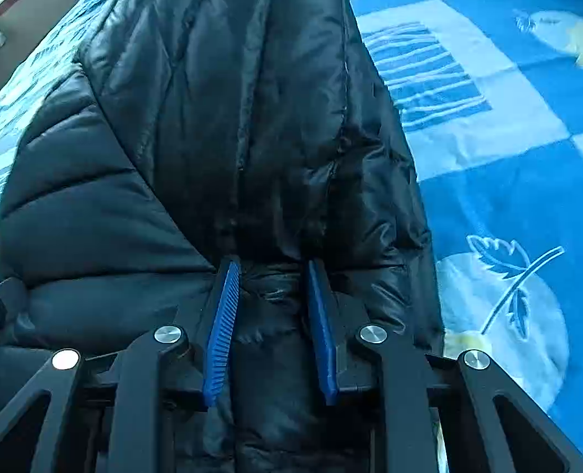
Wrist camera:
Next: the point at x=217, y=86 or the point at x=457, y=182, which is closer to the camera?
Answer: The point at x=217, y=86
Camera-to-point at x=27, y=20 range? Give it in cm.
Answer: Roughly 129.2 centimetres
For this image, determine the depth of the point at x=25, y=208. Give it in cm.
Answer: Roughly 13.9 centimetres
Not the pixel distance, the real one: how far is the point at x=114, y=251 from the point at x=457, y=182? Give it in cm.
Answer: Roughly 17.7 centimetres
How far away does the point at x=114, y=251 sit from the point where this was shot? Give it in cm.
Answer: Roughly 13.1 centimetres
